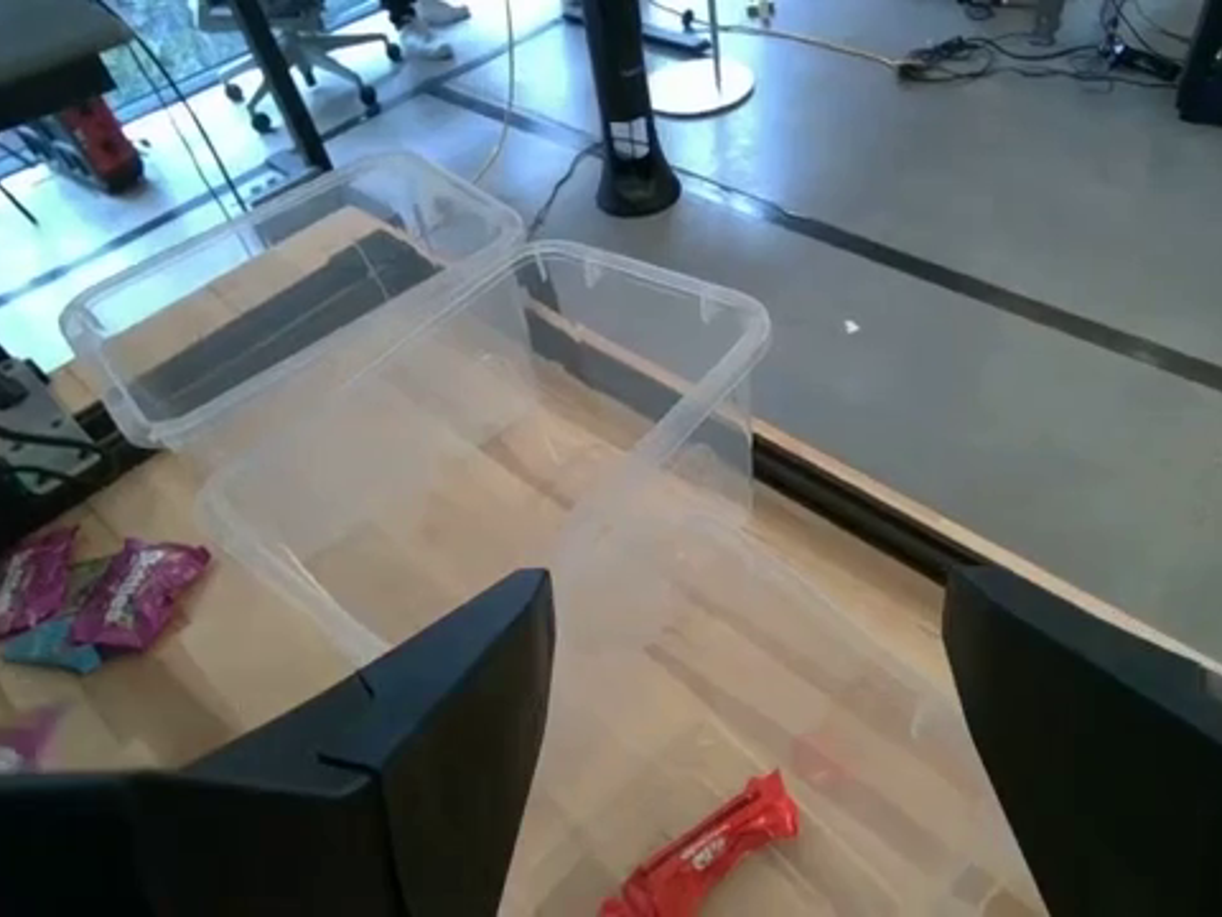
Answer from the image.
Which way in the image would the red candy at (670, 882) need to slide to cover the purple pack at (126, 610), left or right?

Left.

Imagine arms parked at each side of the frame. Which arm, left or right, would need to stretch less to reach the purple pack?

Left.

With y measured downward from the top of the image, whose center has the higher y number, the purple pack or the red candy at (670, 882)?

The red candy.

